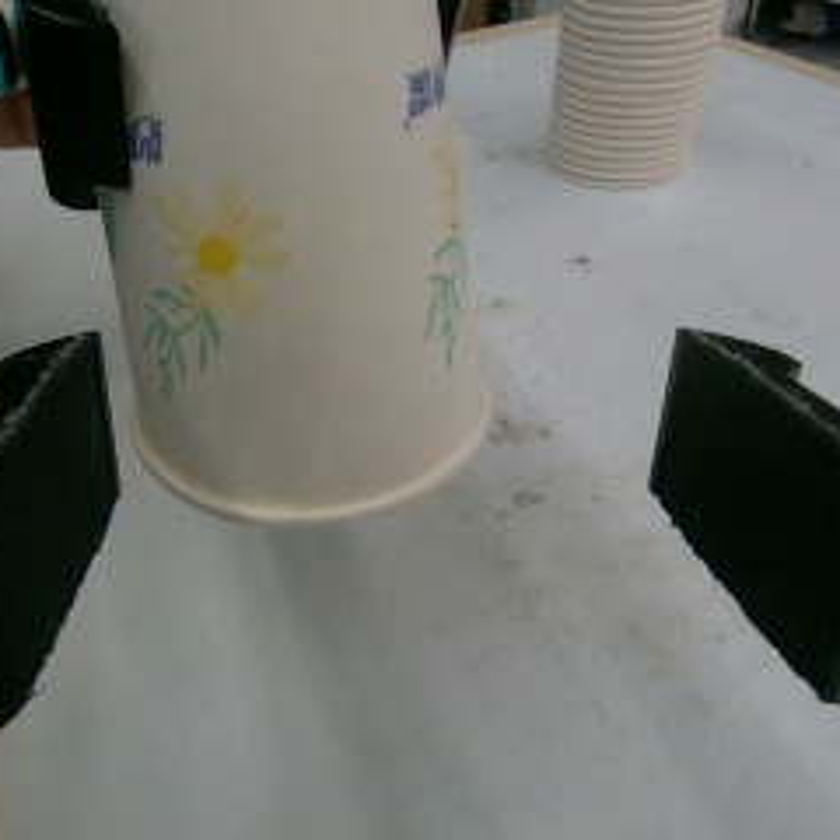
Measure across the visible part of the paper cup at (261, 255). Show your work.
Real span ≈ 5.6 cm
Edge pixels: (115, 273), (463, 232)
Span in pixels = √((463 - 115)² + (273 - 232)²) = 350 px
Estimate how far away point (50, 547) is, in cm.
9.1
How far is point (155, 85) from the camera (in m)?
0.100
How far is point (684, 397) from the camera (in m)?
0.108
